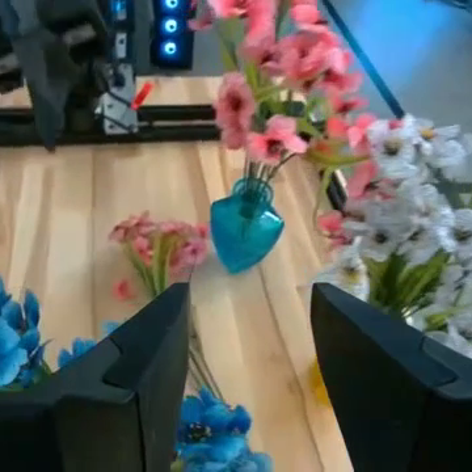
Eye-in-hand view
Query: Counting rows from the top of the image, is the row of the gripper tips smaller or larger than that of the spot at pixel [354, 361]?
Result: The row number is smaller for the gripper tips.
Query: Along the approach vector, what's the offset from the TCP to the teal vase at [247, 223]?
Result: 36.3 cm from the fingertips.
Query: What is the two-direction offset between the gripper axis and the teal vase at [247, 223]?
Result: Go 1.9 cm right and 10.7 cm down.
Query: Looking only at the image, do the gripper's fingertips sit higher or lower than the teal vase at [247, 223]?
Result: The gripper's fingertips are lower in the image.
